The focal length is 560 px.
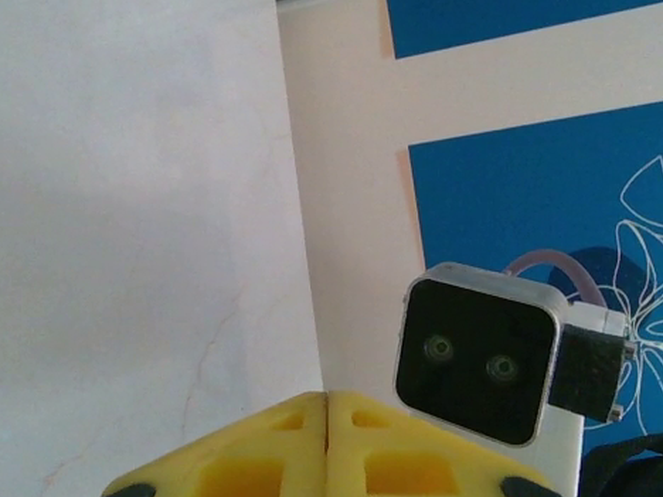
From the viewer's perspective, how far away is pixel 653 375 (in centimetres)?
61.4

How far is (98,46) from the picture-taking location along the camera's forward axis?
0.306 metres

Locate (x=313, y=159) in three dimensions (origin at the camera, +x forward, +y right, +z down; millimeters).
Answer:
(705, -23, -114)

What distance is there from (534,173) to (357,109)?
0.742ft

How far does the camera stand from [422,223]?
673 mm

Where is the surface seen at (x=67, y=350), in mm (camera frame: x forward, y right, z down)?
(259, -123, 47)

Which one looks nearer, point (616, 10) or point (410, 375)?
point (410, 375)

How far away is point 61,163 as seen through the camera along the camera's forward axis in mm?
268

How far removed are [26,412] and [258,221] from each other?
301 mm

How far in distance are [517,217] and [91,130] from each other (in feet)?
1.629

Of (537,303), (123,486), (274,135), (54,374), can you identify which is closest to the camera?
(123,486)

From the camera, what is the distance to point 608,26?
62.6 centimetres

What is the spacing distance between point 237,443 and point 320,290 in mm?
624

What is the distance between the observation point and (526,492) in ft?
0.208

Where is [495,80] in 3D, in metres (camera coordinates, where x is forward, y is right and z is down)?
(0.657, 0.195, -0.202)

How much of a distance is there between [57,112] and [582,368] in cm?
25.5

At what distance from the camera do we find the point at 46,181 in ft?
0.842

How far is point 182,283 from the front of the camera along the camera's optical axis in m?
0.367

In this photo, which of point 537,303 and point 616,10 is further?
point 616,10

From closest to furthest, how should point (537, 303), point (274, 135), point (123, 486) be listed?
point (123, 486), point (537, 303), point (274, 135)

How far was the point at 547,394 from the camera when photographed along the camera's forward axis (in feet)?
0.496

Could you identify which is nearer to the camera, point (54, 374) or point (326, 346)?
point (54, 374)

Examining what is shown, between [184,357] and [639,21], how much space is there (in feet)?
1.994
